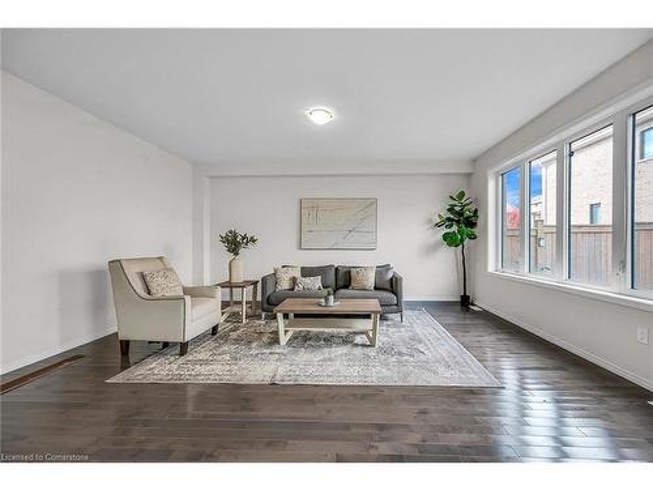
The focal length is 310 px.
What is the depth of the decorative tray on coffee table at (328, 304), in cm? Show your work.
Edges: (316, 302), (339, 304)
Real span: about 27.6 cm
Span in pixels = sqrt((339 - 316)^2 + (304 - 302)^2) = 23 px
Distance = focal length * real span / span in pixels = 310 * 27.6 / 23 = 372.0 cm
